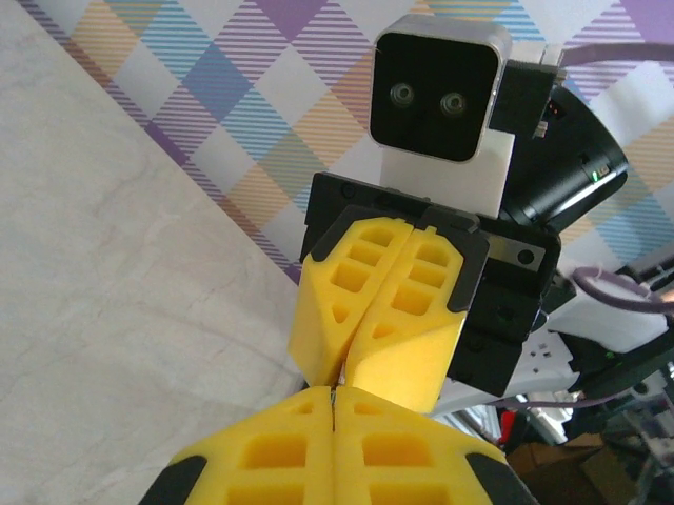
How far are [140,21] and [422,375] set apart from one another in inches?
29.05

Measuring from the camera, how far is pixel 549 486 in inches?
99.01

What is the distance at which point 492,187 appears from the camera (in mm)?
161

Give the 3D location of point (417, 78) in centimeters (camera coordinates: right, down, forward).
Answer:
(2.9, -6.0, 14.0)

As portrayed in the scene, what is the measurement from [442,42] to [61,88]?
0.61 metres

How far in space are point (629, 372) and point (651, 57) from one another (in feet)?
1.39

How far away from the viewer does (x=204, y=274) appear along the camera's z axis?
56.4cm

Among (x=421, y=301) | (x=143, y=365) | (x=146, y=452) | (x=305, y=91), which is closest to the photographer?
(x=421, y=301)

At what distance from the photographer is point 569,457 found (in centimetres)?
267.9

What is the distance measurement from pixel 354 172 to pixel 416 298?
585mm

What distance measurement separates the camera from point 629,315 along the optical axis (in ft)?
1.18

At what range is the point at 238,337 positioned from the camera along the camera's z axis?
54.3 centimetres

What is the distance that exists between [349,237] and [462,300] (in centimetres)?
4.1

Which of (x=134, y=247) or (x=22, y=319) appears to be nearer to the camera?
(x=22, y=319)

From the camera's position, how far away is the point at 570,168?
0.20 m

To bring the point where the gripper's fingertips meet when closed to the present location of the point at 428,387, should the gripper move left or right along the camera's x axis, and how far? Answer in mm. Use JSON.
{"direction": "right", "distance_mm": 26}

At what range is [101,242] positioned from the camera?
18.44 inches

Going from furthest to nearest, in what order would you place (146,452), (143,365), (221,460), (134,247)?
(134,247) → (143,365) → (146,452) → (221,460)

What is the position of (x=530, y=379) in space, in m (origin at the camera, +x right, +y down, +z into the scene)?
(0.208, 0.131, 0.428)

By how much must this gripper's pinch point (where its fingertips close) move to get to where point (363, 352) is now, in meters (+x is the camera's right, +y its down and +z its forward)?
(0.007, -0.011, 0.007)

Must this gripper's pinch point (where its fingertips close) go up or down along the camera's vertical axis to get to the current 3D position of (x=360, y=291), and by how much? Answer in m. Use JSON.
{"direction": "up", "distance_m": 0.024}

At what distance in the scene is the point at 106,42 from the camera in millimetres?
666

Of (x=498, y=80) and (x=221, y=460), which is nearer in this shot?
(x=221, y=460)

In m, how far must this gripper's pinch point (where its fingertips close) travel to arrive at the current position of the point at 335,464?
0.03

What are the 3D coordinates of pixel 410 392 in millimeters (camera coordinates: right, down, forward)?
(21, 38, 112)

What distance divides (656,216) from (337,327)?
732 mm

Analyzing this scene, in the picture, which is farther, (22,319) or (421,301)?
(22,319)
